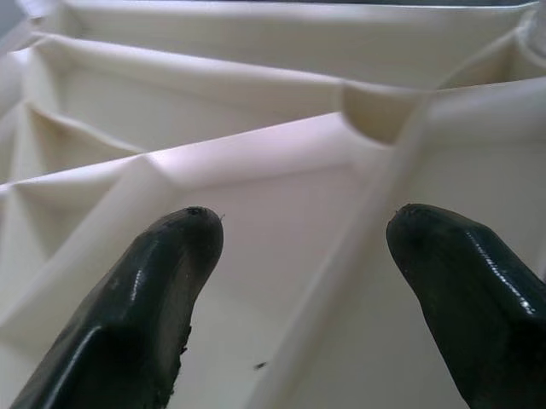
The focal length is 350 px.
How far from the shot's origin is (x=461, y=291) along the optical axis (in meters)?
0.068

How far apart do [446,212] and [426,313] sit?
25mm

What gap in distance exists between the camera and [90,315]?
2.22 inches

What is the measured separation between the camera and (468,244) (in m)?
0.068

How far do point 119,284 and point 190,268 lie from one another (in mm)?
20

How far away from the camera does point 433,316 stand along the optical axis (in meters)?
0.080

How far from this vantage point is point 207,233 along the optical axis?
0.293ft

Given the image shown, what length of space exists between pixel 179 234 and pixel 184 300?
0.014m

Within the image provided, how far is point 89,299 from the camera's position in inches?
2.40

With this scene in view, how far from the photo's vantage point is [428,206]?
0.297 ft

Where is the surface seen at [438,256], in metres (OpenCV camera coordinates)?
(0.035, 0.011, 0.075)

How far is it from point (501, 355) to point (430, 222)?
3.0 cm

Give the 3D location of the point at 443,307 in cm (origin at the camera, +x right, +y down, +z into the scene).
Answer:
(3.6, 2.2, 7.6)

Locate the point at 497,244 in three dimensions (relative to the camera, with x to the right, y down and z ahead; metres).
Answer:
(0.043, 0.007, 0.068)

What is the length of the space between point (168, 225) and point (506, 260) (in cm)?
6.9

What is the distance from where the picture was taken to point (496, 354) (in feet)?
0.198

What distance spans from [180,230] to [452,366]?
2.57 inches

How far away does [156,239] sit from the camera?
7.3cm
